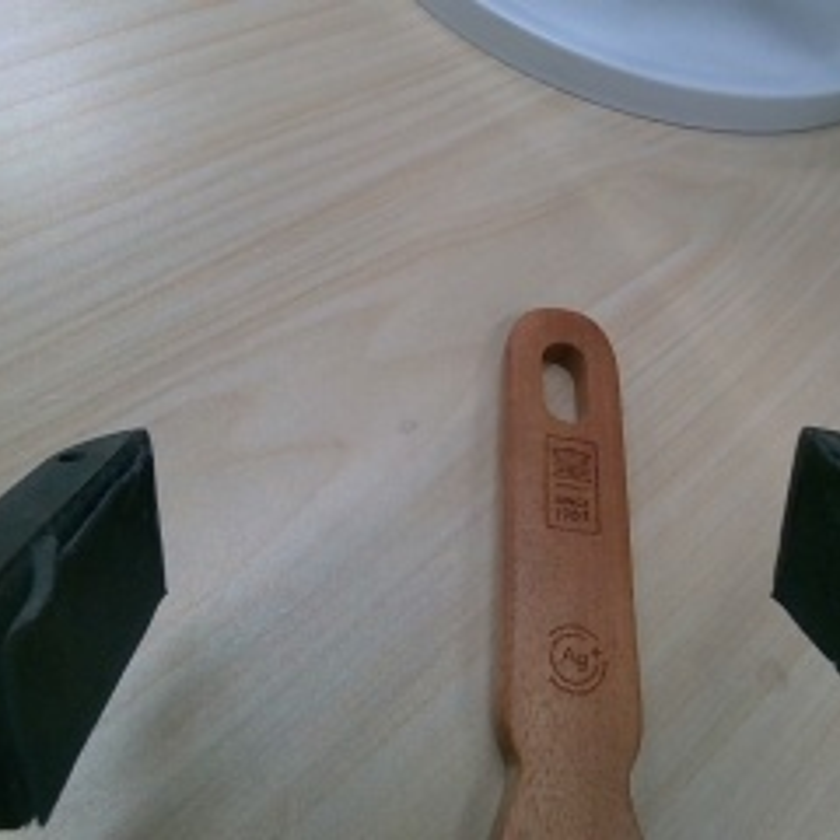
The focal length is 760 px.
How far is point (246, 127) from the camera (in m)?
0.195
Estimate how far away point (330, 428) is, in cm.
15.7
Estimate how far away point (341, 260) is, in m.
0.179
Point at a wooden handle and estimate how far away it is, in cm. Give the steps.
Pixel: (568, 645)
Endpoints: (505, 575), (631, 575)
Size in the image = 631 - 505 = 126 px
Physical size ~ 2.4 cm
Distance = focal length * physical size / size in the image = 760 * 2.4 / 126 = 14.5 cm
